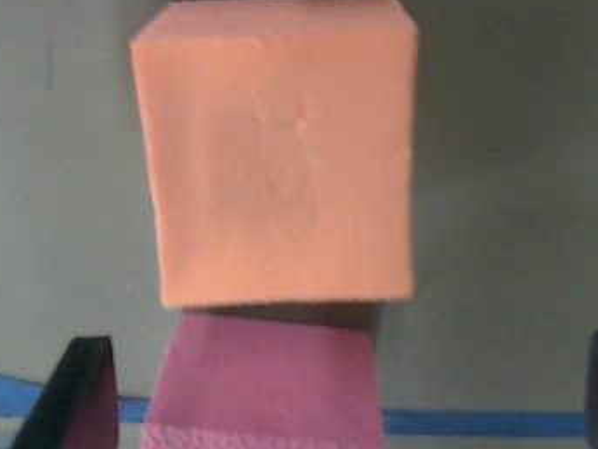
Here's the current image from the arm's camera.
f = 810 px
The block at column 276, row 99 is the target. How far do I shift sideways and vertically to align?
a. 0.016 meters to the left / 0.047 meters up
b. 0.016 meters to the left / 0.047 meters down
a. 0.016 meters to the left / 0.047 meters up
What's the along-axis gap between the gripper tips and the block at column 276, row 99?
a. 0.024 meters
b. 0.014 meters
a. 0.024 meters
